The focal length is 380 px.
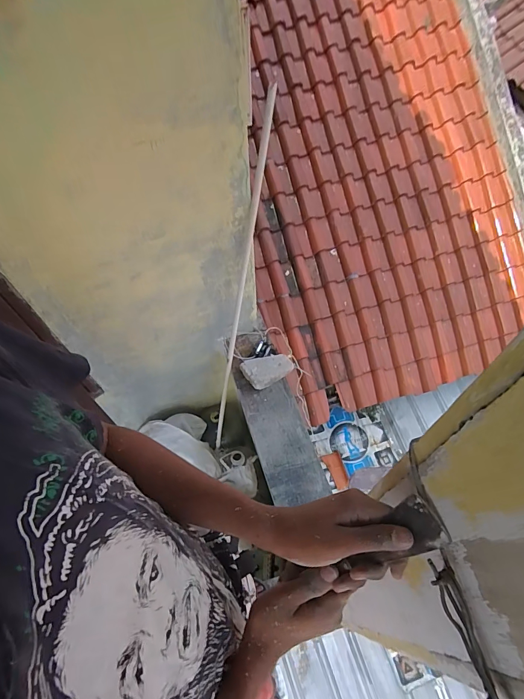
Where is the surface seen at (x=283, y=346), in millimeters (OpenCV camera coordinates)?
(146, 31, 2785)

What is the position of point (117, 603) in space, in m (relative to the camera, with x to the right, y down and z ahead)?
(-0.091, 0.159, 0.208)

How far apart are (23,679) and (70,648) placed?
1.52 inches

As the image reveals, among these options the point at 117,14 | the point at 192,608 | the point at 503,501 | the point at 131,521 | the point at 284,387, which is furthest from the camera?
the point at 284,387

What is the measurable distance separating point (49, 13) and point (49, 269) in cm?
59.7

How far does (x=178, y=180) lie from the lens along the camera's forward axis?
3.856ft

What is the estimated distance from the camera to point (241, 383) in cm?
166.0

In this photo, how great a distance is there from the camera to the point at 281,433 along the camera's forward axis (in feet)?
5.090

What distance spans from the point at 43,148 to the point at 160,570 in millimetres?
1097

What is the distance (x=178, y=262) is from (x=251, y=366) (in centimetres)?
51.5

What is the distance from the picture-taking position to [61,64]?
0.927m

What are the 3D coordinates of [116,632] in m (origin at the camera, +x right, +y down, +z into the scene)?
(-0.090, 0.175, 0.202)

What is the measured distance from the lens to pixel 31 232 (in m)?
1.127

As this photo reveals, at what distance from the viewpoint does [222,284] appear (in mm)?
1505

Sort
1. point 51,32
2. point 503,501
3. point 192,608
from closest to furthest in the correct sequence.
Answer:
point 503,501 → point 192,608 → point 51,32

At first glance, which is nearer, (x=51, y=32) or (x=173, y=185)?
(x=51, y=32)

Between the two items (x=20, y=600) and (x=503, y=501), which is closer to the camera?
(x=20, y=600)

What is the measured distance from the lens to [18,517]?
0.596ft

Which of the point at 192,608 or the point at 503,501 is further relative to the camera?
the point at 192,608

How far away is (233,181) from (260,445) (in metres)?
0.946

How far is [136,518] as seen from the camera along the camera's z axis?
247 mm

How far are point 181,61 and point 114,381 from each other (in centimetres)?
123.3

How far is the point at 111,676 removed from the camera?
0.191m
